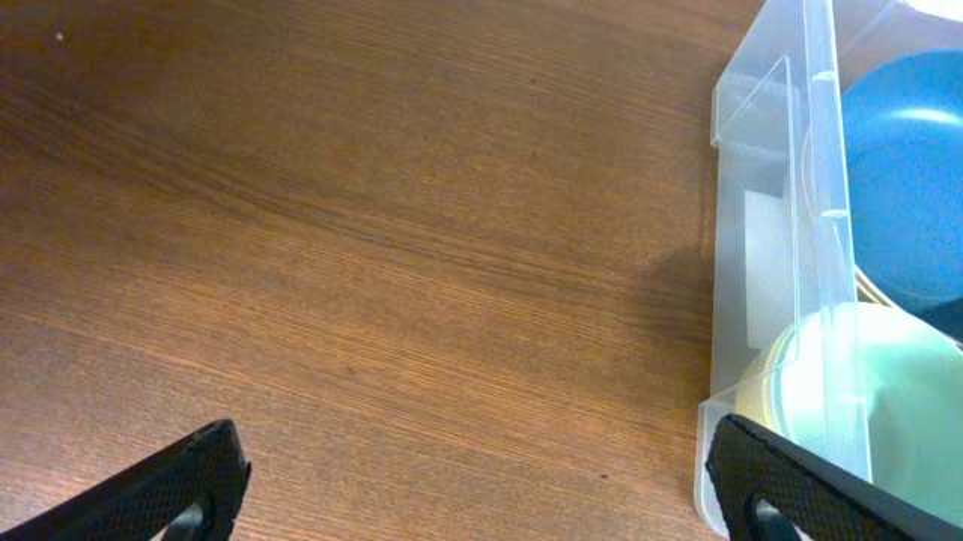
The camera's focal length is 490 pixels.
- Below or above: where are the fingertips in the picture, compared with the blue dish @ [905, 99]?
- In the picture, the fingertips are below the blue dish @ [905, 99].
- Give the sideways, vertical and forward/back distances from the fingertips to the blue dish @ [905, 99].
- Move the gripper 29.6 cm right, 3.1 cm up and 28.9 cm forward.
